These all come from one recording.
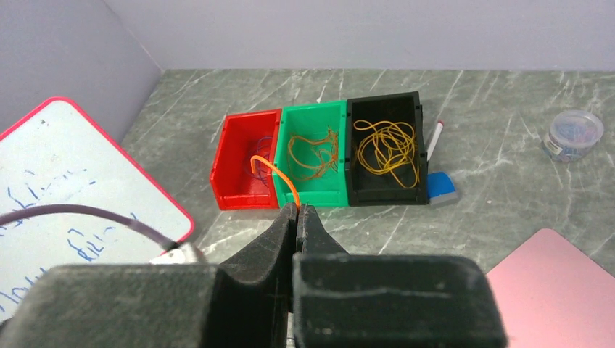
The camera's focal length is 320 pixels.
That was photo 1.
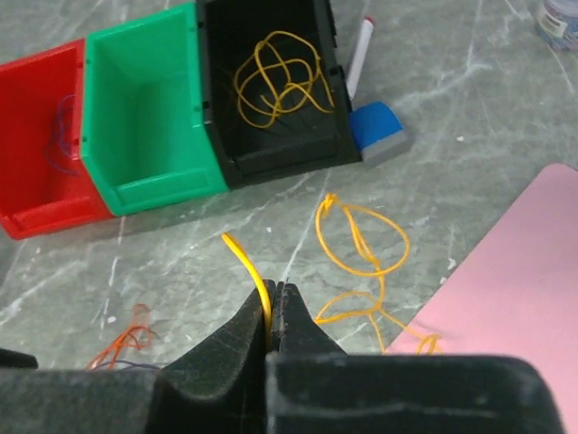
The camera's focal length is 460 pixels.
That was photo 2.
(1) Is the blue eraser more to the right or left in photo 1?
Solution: right
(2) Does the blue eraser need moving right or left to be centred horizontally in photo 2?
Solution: left
